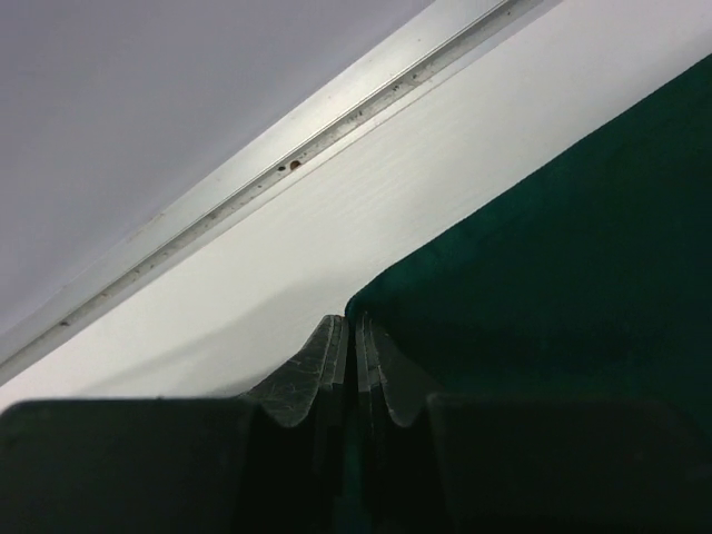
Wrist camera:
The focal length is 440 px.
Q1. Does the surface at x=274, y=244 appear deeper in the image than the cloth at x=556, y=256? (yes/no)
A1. Yes.

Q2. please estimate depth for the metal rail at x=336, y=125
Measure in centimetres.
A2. 22.4 cm.

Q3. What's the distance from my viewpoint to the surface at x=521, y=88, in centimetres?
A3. 16.7 cm.

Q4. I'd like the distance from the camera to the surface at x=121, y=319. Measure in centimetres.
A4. 28.4 cm.

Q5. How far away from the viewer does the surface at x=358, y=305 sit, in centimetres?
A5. 16.7 cm.

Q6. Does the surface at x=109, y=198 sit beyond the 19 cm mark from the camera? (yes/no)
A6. Yes.

